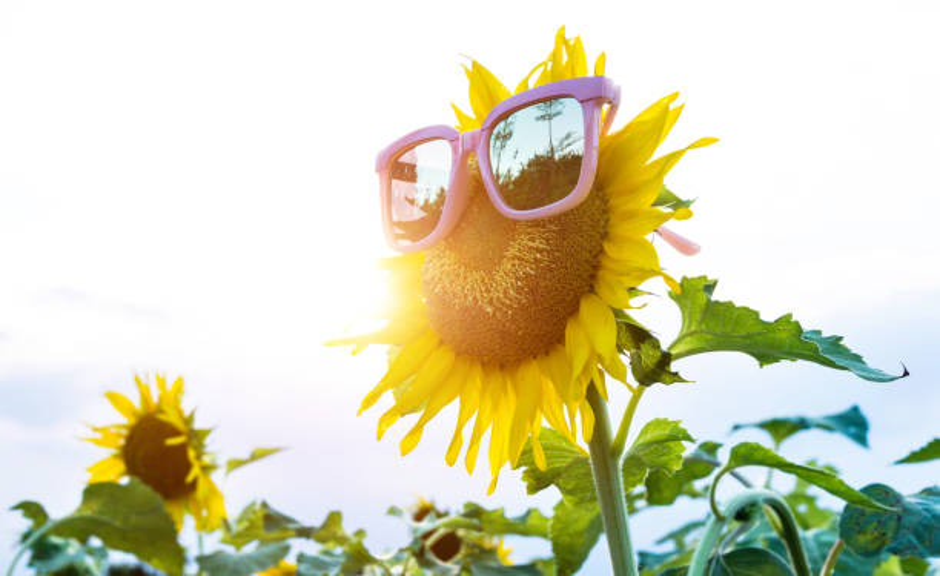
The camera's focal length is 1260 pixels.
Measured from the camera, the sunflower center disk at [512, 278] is 677 millimeters away.
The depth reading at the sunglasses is 679 millimeters.
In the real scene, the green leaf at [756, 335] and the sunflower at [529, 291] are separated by 121 millimeters, point to point.
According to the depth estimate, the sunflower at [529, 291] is 674 millimeters from the camera.
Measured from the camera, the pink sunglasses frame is 687 millimeters away.
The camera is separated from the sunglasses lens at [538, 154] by 674 millimeters.
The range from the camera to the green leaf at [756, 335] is 642 millimeters.
